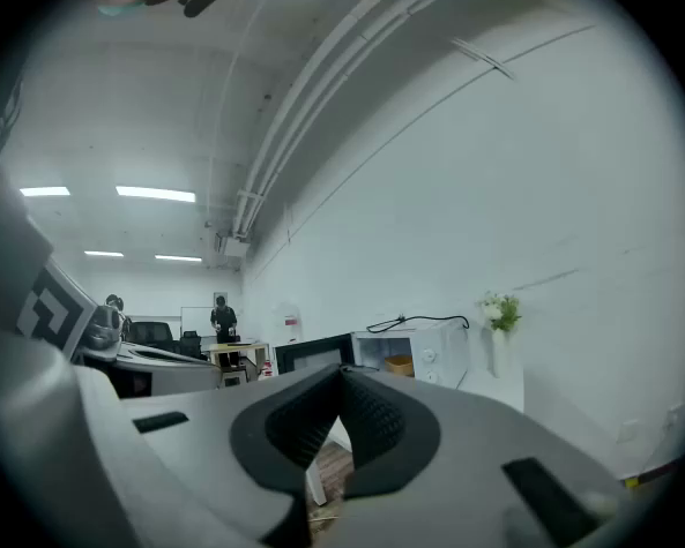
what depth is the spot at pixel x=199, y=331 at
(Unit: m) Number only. 4.59
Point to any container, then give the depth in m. x=400, y=366, 0.66 metres
